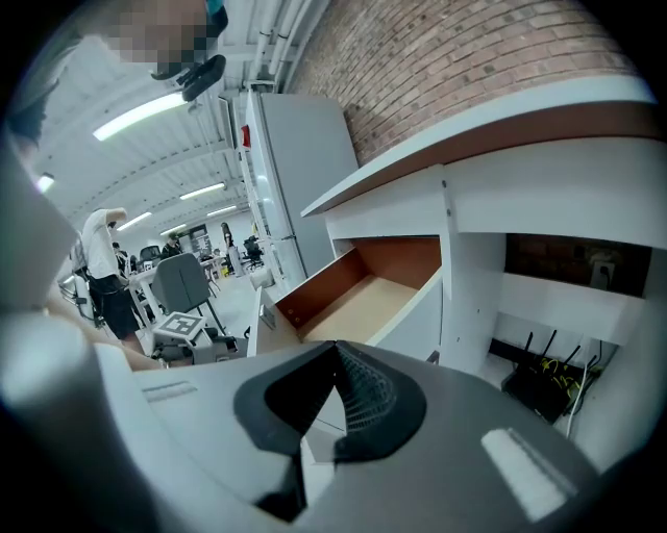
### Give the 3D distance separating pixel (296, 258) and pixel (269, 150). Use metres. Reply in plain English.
It's about 0.535 m.

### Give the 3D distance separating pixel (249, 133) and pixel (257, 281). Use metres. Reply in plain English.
It's about 2.137 m.

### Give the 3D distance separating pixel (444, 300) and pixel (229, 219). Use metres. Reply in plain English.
It's about 4.940 m.

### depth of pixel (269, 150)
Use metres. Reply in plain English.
Approximately 0.608 m.

